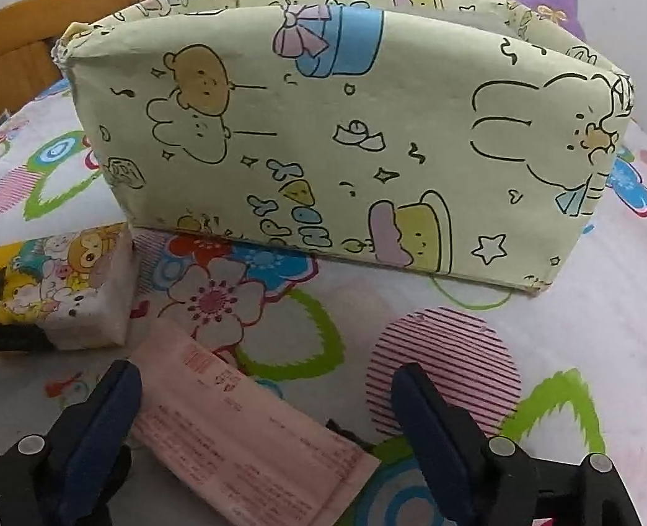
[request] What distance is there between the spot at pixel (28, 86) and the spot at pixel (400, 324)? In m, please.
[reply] 0.982
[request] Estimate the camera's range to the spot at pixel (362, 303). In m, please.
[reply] 0.146
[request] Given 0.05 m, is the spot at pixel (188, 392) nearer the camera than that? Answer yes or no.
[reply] no
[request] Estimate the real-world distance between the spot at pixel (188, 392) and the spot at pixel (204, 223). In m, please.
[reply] 0.073
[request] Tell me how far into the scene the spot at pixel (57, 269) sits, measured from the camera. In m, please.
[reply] 0.122
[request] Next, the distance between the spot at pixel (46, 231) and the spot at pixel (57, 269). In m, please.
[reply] 0.075
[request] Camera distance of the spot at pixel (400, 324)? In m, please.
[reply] 0.140
